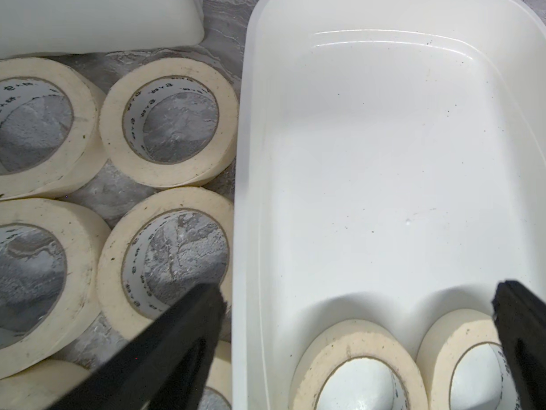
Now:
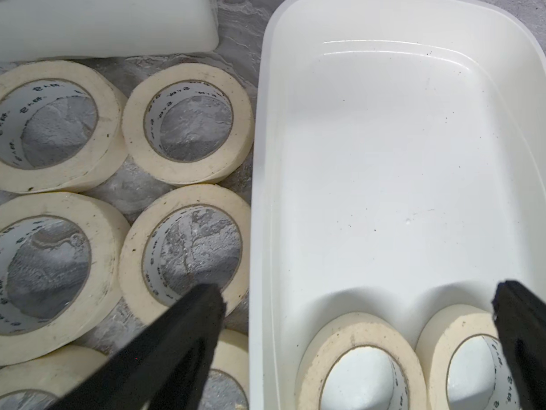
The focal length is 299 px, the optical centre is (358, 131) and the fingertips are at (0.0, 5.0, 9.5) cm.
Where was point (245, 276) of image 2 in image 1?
[229, 285]
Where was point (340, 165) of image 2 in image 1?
[335, 164]
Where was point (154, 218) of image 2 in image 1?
[134, 225]
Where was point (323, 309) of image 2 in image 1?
[318, 316]
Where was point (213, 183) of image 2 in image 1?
[198, 186]
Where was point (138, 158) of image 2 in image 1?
[116, 160]
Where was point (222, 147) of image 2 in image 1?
[207, 147]
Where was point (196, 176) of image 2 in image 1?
[180, 179]
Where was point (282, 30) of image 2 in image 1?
[268, 20]
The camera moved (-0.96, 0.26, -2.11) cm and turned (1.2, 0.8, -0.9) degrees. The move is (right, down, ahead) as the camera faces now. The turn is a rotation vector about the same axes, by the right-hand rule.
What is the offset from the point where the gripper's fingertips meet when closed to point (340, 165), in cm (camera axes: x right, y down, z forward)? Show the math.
Match in image 1: (335, 164)
Lens distortion: small
Corrected for the turn = (335, 164) rotated by (-1.2, -0.8, 0.9) degrees = (330, 170)
Disparity in x = 330 - 340 = -10 px
Pixels from centre = 330 - 358 = -28 px
Depth = (focal length · move right - pixels from centre · move ahead) / disparity = (299 · (-0.96) - (-28) · (-2.11)) / (-10) = (-287.04 - 59.08) / (-10) = -346.12 / (-10) = 34.6 cm
Right of the camera ≈ -2.1 cm
Down from the camera ≈ 3.7 cm
From the fingertips = (right, down, depth) - fingertips = (-2.1, 3.7, 34.6) - (0.0, 5.0, 9.5) = (-2.1, -1.3, 25.1) cm
Would the fingertips close on that exact spot? no
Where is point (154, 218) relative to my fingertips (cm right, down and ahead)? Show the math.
Match in image 1: (134, 225)
Lens distortion: small
Corrected for the turn = (134, 225) rotated by (-1.2, -0.8, 0.9) degrees = (124, 229)
Disparity in x = 124 - 154 = -30 px
Pixels from centre = 124 - 358 = -234 px
Depth = (focal length · move right - pixels from centre · move ahead) / disparity = (299 · (-0.96) - (-234) · (-2.11)) / (-30) = (-287.04 - 493.74) / (-30) = -780.78 / (-30) = 26.0 cm
Right of the camera ≈ -17.7 cm
Down from the camera ≈ 7.1 cm
From the fingertips = (right, down, depth) - fingertips = (-17.7, 7.1, 26.0) - (0.0, 5.0, 9.5) = (-17.7, 2.1, 16.5) cm
Would the fingertips close on that exact spot? no
